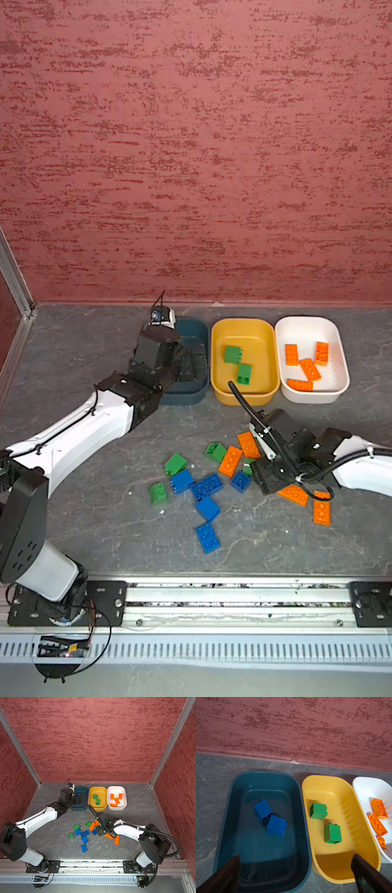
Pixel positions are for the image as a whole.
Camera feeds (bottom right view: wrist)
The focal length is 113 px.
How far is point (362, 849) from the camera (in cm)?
29.0
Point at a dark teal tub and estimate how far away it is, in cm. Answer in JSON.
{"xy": [261, 775], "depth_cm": 29.6}
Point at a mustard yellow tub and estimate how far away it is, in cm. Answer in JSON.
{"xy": [328, 777], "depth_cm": 34.2}
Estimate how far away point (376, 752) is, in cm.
47.7
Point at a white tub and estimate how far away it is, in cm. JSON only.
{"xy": [375, 788], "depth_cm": 41.8}
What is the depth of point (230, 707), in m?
0.294
